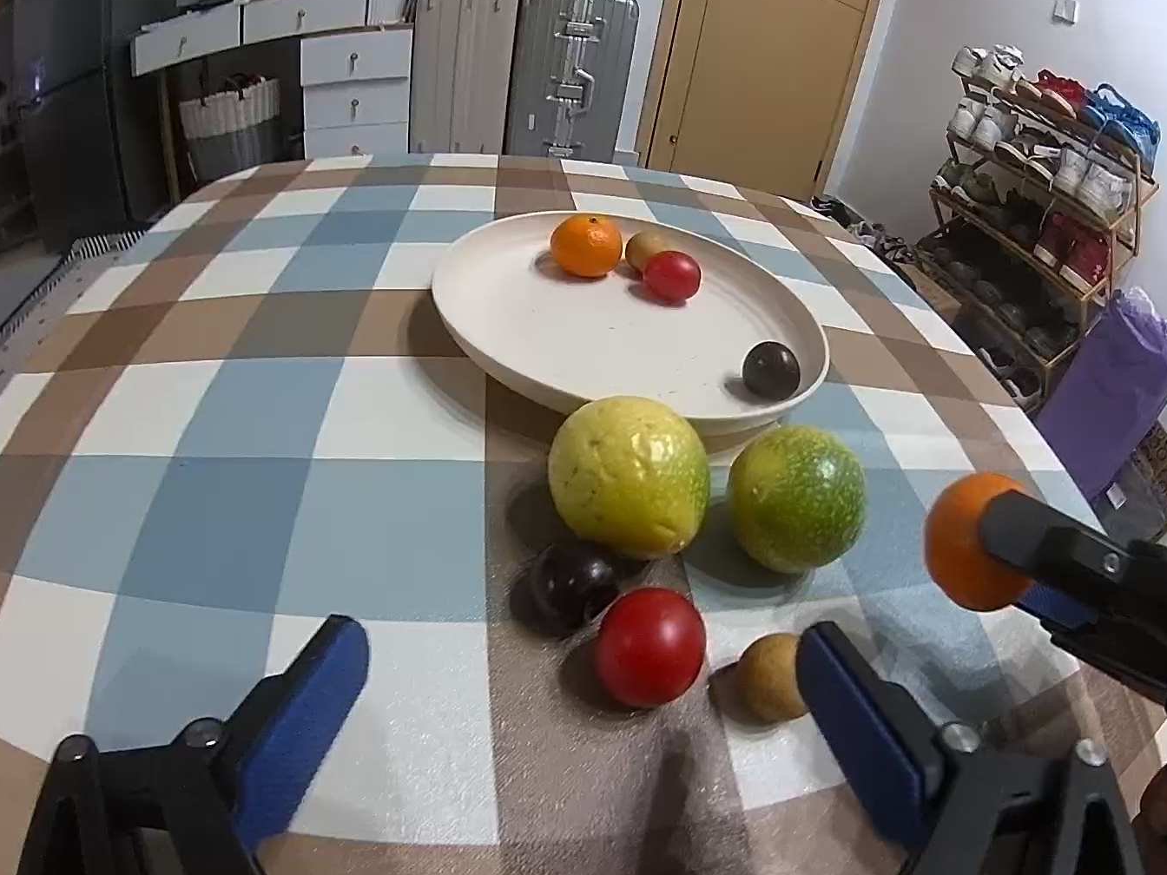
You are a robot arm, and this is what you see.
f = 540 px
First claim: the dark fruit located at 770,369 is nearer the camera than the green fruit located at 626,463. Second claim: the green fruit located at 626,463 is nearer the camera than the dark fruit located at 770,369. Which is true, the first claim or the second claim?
The second claim.
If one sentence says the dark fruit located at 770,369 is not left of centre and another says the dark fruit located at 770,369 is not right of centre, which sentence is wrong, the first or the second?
The second.
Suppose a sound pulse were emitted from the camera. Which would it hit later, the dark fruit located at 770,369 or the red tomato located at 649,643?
The dark fruit.
